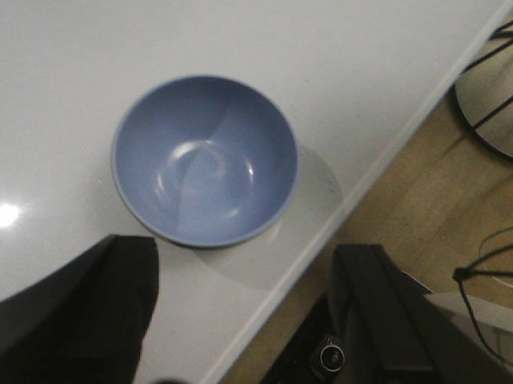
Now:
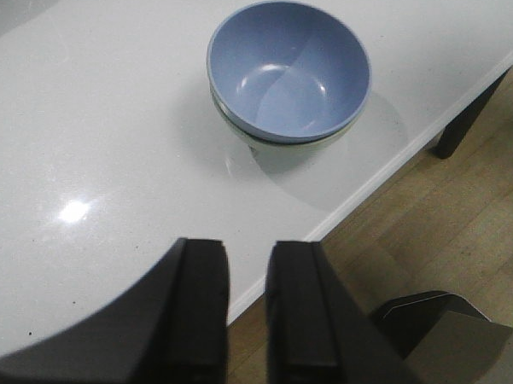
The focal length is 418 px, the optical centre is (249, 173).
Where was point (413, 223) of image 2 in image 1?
hidden
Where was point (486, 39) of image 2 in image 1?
[408, 76]
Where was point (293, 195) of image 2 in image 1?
[231, 282]
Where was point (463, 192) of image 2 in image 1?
[396, 165]
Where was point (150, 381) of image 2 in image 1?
on the gripper
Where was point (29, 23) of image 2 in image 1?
out of view
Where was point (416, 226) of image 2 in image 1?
hidden
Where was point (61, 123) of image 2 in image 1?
out of view
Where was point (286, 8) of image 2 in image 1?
[198, 83]
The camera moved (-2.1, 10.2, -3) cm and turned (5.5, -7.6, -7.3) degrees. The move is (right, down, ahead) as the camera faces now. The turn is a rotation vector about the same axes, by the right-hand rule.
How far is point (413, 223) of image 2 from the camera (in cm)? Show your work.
Same point in image 1: hidden, so can't triangulate
Depth ~ 116.2 cm
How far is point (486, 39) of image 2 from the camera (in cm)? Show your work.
Same point in image 1: (408, 76)
Lens distortion: small
Corrected for the turn = (408, 76) rotated by (-5.5, 7.6, 7.3) degrees = (481, 138)
Parallax in y = 138 - 39 = 99 px
Pixels from centre = 138 - 173 = -35 px
Depth = (focal length * move down - pixels from centre * move ahead) / parallax = (418 * 10.2 - (-35) * (-3)) / 99 = (4263.6 - 105) / 99 = 4158.6 / 99 = 42.0 cm
